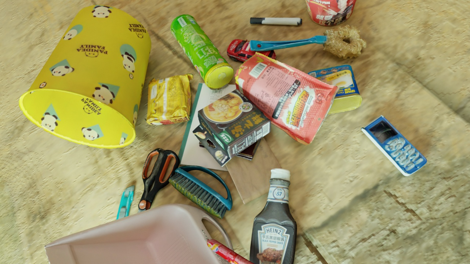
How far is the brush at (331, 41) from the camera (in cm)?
75.1
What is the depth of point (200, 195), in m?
0.65
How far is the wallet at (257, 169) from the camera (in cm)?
67.9
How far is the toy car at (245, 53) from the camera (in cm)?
79.6
